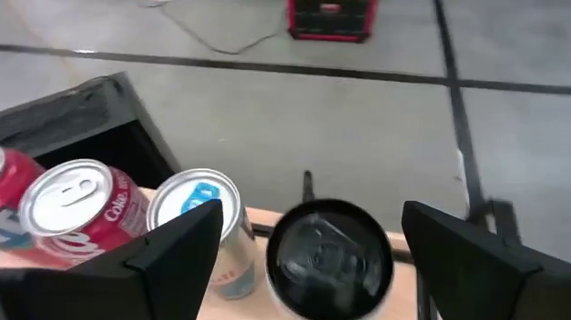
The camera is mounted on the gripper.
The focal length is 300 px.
nearer the camera, the point at (x=270, y=224) or the point at (x=186, y=227):
The point at (x=186, y=227)
measured distance the point at (x=361, y=251) to the point at (x=70, y=32):
280 centimetres
more distant of the point at (x=51, y=24) / the point at (x=361, y=251):
The point at (x=51, y=24)
less depth (the point at (x=51, y=63) vs the point at (x=220, y=115)):
The point at (x=220, y=115)
depth of the point at (x=70, y=32):
219 centimetres
